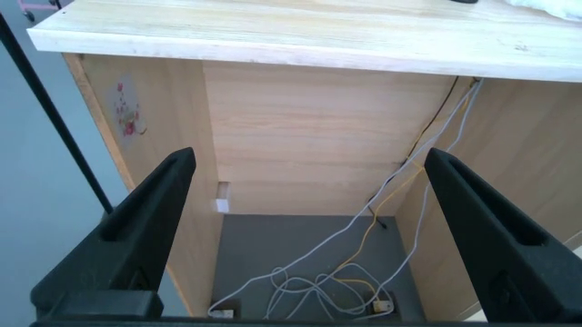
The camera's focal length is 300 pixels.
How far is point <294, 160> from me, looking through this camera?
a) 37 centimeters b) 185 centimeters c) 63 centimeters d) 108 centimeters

d

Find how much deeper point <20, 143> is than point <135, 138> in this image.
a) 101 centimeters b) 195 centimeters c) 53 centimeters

a

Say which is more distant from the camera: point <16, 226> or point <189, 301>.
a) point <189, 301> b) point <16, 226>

b

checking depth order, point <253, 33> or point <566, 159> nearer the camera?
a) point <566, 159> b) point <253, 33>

b

